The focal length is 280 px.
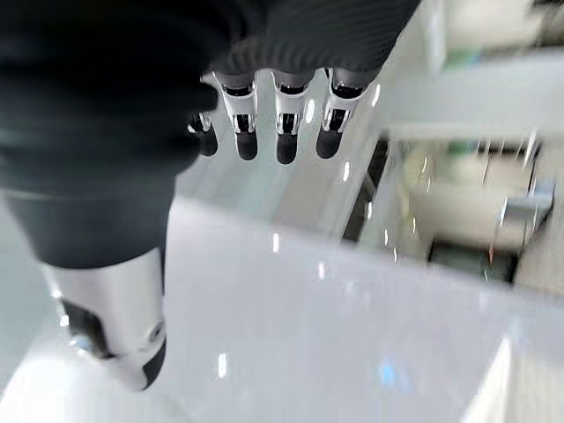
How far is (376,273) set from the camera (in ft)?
2.395

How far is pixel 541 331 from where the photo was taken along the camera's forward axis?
52.4 cm

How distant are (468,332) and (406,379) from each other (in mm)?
164

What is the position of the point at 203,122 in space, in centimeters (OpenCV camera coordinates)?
(-3.4, -5.4, 14.5)

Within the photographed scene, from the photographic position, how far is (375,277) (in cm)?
72.7

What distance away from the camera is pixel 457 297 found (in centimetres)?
62.0

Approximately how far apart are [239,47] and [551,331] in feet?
2.433

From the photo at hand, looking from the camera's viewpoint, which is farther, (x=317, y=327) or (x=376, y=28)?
(x=317, y=327)

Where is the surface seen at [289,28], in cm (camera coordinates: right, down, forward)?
(0.6, -5.2, 7.4)

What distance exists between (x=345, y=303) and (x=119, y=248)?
2.420 ft

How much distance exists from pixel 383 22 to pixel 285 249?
2.578ft

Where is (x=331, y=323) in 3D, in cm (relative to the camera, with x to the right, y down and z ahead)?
(16.2, 25.1, 71.0)

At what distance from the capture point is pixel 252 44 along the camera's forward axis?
0.076 metres

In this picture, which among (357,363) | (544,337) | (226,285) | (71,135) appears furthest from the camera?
(226,285)

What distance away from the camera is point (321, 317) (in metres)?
0.723

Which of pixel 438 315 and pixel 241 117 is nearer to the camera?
pixel 241 117

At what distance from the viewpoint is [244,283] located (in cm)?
84.7

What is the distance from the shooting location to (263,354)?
2.378 feet

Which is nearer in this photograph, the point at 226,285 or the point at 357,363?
the point at 357,363

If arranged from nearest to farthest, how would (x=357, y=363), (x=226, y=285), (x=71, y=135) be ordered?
(x=71, y=135) < (x=357, y=363) < (x=226, y=285)

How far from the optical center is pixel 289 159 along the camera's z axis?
0.208 metres

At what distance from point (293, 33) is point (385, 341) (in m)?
0.719
